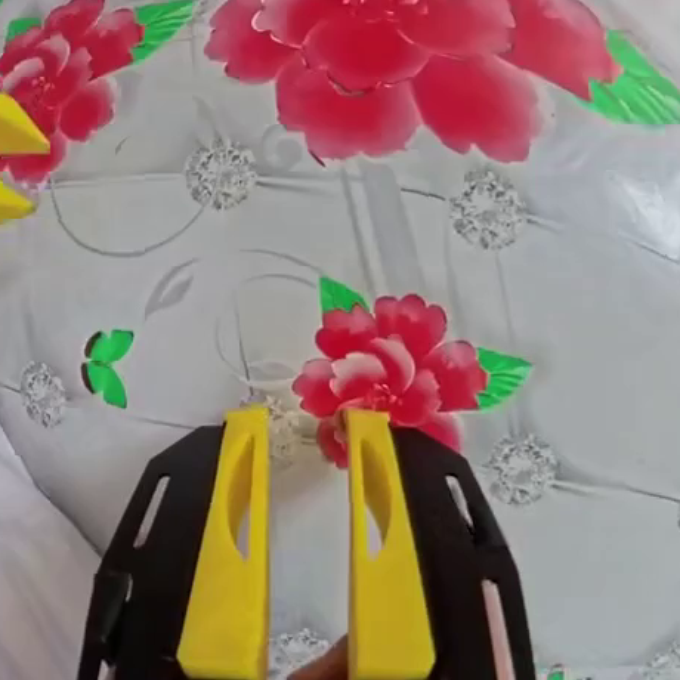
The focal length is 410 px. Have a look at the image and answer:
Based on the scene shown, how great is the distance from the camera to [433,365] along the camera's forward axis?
130 mm

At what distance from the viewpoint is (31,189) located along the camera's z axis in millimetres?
157

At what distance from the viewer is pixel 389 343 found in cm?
13.2

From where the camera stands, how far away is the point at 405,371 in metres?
0.130

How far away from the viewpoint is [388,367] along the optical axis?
13.1 centimetres
